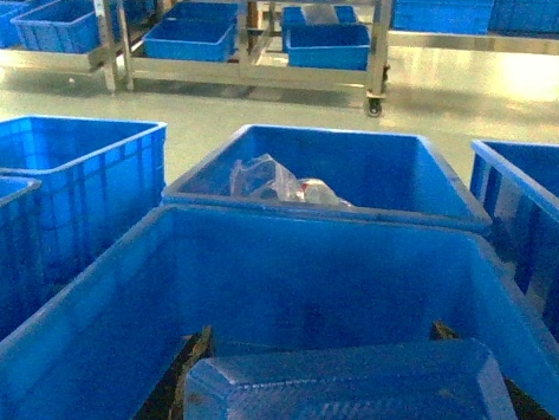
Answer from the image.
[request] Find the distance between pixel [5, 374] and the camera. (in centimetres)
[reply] Approximately 24.4 cm.
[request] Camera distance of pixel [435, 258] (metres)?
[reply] Approximately 0.462 m.
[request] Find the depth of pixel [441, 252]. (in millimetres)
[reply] Approximately 459 mm.
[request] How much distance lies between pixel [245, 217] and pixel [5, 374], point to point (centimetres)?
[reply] Approximately 27.4 cm.
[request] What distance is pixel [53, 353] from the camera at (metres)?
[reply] Approximately 0.287 m.
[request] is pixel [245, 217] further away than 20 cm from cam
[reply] Yes.
